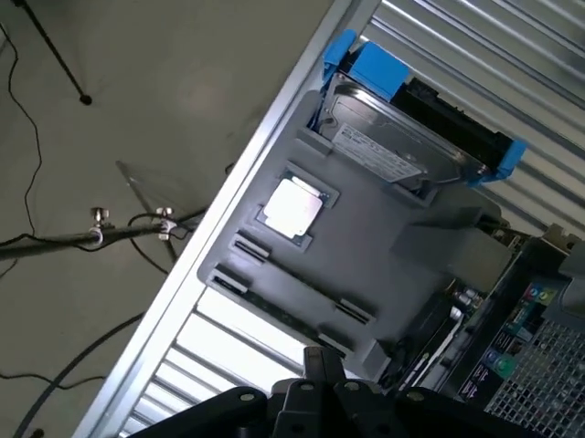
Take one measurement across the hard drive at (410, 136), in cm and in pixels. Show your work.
True size ≈ 10.0 cm
Edge pixels: (329, 86), (479, 178)
Size in pixels = √((479 − 329)² + (178 − 86)²) = 176 px
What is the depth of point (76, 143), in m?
1.199
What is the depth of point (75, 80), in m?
1.157
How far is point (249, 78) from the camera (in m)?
1.204
